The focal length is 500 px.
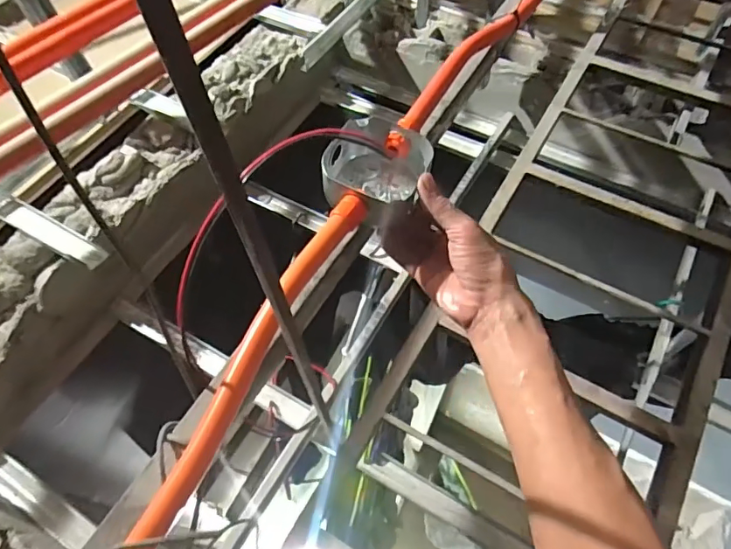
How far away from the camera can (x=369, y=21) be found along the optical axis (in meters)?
1.553

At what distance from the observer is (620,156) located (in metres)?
1.350

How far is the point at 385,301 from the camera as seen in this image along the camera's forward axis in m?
1.094

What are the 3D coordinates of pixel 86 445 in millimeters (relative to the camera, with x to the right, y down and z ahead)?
(-745, 456, 1345)

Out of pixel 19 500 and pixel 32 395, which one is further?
pixel 32 395

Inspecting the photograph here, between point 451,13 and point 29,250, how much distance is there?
1.278 meters

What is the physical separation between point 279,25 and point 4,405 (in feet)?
4.022

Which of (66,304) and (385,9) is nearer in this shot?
(66,304)

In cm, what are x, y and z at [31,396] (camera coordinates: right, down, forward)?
(-72.4, 26.5, 109.6)

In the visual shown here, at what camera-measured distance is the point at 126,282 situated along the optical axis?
1.171 m

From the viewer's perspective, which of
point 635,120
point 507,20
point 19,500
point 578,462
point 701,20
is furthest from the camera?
point 701,20

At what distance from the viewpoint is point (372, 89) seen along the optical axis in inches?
64.98

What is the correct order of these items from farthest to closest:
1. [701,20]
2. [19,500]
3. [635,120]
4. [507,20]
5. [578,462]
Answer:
1. [701,20]
2. [635,120]
3. [19,500]
4. [507,20]
5. [578,462]

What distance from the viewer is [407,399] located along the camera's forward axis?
1.376 metres

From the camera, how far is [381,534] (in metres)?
1.493

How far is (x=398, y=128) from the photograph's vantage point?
48.5cm

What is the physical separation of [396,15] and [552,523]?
155.3cm

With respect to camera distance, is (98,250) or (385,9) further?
(385,9)

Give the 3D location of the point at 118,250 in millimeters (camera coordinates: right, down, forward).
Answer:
(-559, -54, 1143)

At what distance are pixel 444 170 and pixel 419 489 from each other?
2.966 ft

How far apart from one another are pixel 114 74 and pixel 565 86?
34.08 inches

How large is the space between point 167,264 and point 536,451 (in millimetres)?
1072

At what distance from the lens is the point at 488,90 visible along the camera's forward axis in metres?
1.413
